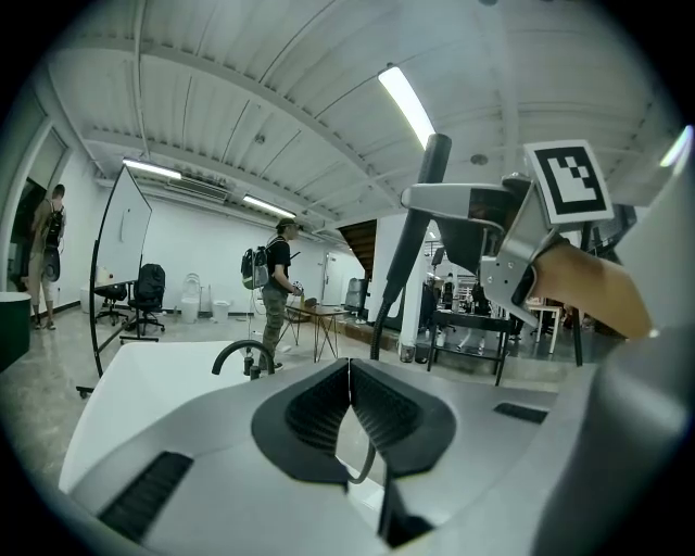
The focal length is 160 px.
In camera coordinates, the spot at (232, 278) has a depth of 379 centimeters.
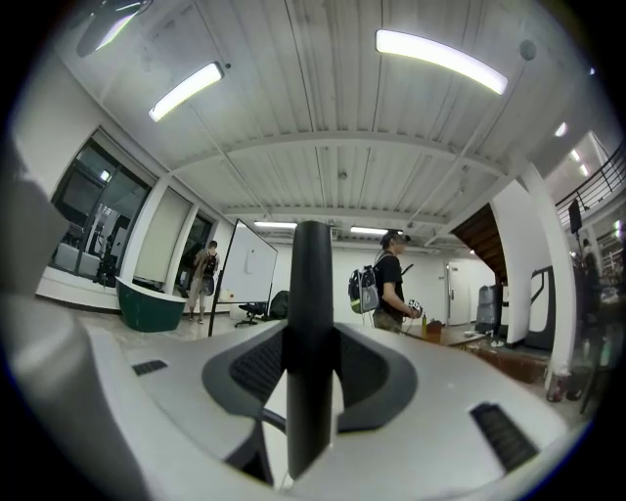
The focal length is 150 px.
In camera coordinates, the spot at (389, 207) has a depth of 291 centimeters.
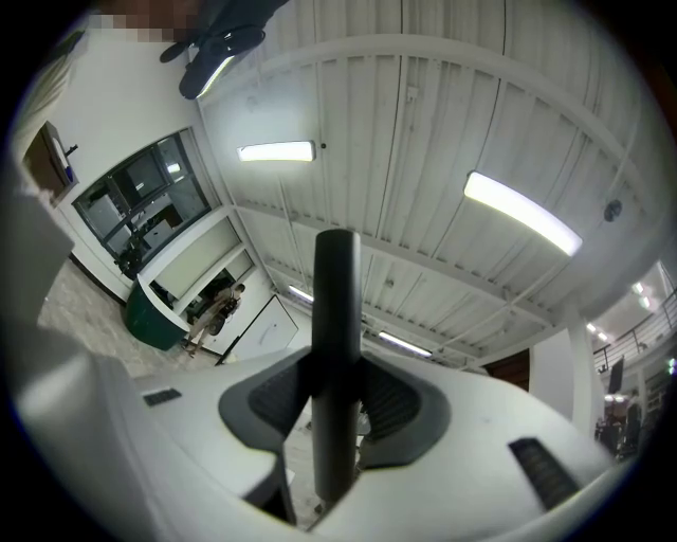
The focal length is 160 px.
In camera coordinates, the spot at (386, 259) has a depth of 226 centimeters.
